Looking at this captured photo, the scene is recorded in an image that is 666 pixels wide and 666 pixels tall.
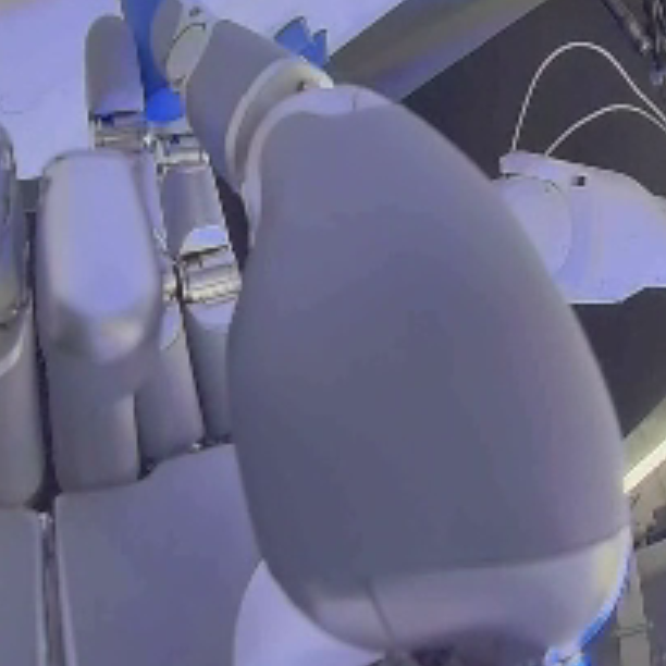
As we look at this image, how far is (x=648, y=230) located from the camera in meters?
0.360

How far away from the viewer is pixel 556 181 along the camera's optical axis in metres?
0.341

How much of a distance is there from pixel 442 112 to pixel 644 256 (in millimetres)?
437

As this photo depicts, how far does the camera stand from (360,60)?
1.316 ft

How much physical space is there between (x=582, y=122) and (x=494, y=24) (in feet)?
0.720

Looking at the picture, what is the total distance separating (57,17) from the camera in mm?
140

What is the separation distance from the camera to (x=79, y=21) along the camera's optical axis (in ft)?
0.494

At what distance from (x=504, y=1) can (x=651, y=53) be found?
1.147 feet

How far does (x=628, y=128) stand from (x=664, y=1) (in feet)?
0.611

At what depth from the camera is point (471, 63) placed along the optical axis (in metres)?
0.664

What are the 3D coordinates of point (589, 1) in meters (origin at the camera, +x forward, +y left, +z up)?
(0.588, -0.456, 0.413)

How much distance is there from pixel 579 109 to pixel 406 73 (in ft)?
1.099

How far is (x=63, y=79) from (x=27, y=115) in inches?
1.27

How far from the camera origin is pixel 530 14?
2.013 feet

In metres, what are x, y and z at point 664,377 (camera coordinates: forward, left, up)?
(1.037, -0.889, -0.150)

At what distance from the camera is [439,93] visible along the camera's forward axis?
0.693 meters

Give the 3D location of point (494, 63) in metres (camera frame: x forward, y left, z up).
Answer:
(0.655, -0.283, 0.345)

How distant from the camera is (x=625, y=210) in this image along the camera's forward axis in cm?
35.0
